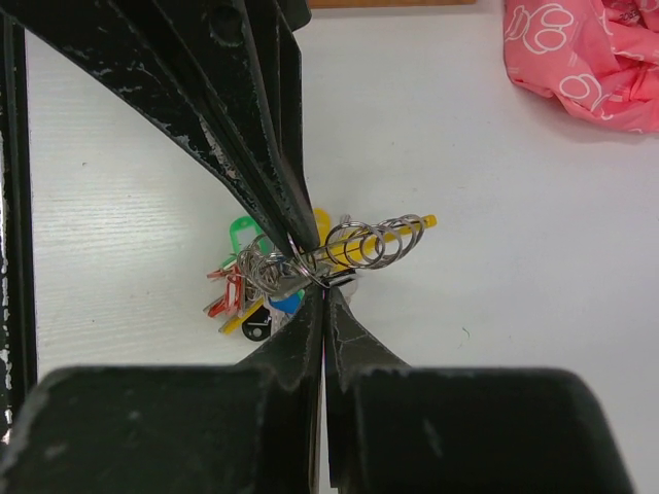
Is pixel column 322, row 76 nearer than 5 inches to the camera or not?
no

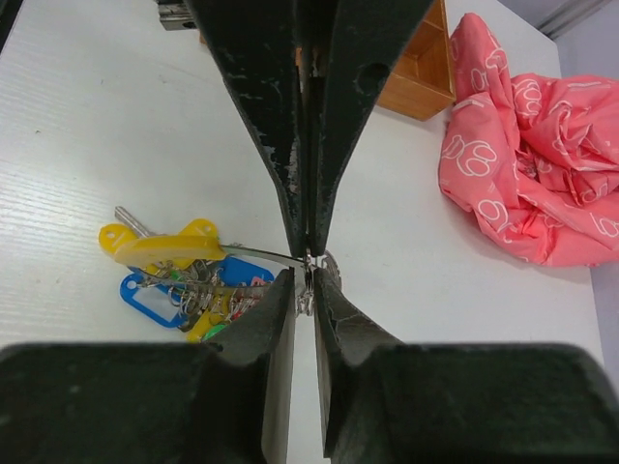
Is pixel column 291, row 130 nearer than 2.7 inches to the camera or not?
no

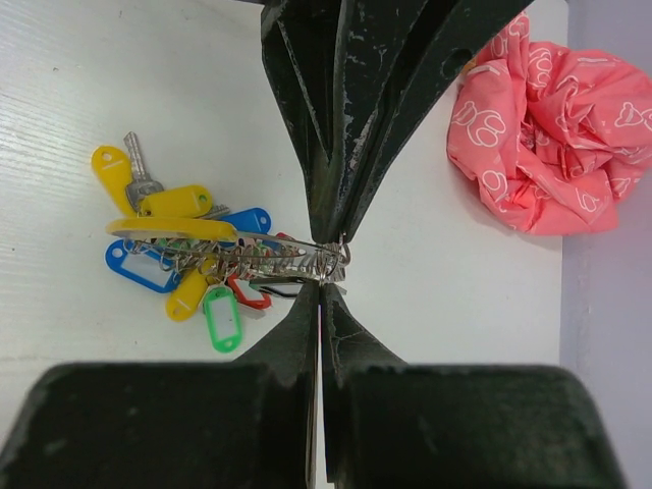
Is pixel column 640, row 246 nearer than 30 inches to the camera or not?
yes

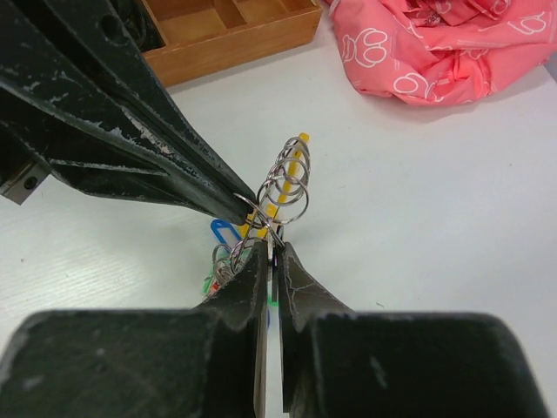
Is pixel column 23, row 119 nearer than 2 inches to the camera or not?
no

